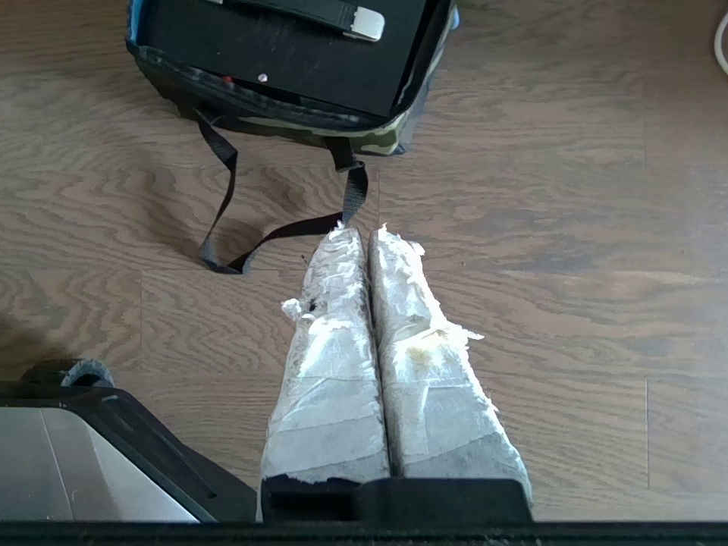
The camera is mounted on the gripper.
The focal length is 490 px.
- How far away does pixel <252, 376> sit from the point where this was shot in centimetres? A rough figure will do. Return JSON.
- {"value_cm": 58}
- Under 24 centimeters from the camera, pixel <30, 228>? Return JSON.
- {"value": false}
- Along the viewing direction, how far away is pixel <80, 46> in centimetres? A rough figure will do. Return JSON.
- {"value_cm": 60}
